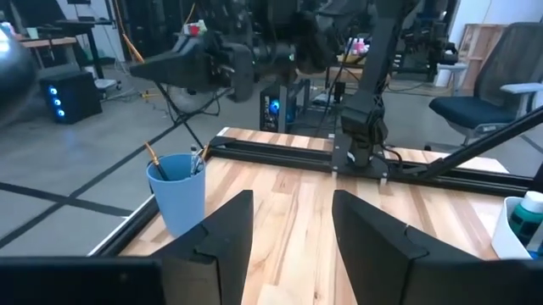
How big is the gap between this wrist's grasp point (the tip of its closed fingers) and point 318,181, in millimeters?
508

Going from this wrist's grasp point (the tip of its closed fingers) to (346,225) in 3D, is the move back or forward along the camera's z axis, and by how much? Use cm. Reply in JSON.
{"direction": "back", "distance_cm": 1.8}

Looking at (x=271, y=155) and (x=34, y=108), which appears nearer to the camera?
(x=271, y=155)

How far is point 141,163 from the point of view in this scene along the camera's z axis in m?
2.30

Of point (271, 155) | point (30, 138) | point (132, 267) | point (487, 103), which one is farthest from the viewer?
point (30, 138)

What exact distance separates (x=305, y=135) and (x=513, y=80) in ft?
4.86

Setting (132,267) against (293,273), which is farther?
(293,273)

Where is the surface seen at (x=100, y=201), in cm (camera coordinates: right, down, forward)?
(-117.1, 31.3, 184.9)

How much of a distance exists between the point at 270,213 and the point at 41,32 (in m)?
3.71

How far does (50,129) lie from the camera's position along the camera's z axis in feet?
9.42

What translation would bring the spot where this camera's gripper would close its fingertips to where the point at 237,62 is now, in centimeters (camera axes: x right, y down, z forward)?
(-4.5, -11.0, 15.9)

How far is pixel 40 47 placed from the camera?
9.474 ft

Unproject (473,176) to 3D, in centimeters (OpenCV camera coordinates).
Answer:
(44.3, 4.8, 60.1)

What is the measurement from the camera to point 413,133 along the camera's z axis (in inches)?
108.80

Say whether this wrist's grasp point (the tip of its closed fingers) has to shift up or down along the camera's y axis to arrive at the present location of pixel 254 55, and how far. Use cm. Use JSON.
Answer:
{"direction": "up", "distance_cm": 14.3}

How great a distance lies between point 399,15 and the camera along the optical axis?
49.8 centimetres

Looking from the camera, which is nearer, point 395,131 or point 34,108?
point 395,131

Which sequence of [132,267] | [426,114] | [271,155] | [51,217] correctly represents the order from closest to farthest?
[132,267] → [271,155] → [51,217] → [426,114]

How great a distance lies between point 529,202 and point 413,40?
6.424 feet

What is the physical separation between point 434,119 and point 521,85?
1.49m

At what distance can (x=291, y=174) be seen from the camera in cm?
62.8

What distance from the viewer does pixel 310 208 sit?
524mm

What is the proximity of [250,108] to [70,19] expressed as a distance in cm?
260.6

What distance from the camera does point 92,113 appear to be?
320.7cm

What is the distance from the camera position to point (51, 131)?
2829 millimetres

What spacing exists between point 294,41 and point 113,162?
2384 mm

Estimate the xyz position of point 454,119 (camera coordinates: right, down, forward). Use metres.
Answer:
(1.278, -0.249, 1.923)
